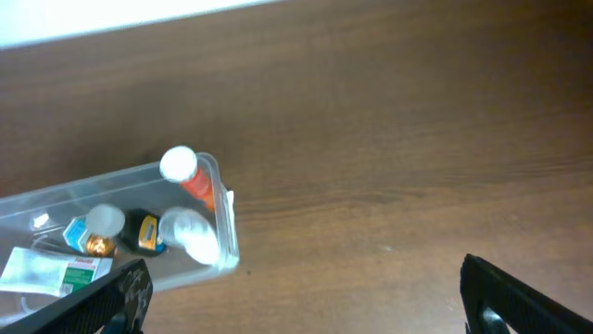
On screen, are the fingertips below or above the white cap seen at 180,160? In the picture, the fingertips are below the white cap seen at 180,160.
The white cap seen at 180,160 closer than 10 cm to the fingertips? No
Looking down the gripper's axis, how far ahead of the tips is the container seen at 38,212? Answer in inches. About 9.3 in, forward only.
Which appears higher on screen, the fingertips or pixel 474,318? The fingertips are higher in the photo.
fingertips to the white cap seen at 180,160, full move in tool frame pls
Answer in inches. You'd move 4.3 in to the left, 1.7 in down and 7.5 in forward.
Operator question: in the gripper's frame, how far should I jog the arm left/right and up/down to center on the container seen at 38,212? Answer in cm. To line the gripper up with the container seen at 38,212 in its own frame, it should move 31.7 cm to the left and 13.4 cm down.
